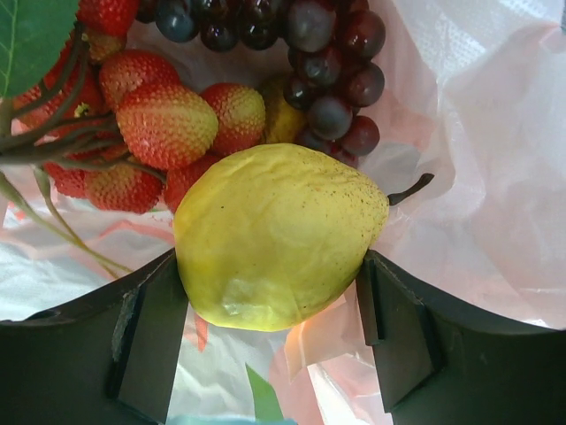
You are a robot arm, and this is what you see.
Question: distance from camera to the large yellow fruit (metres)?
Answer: 0.11

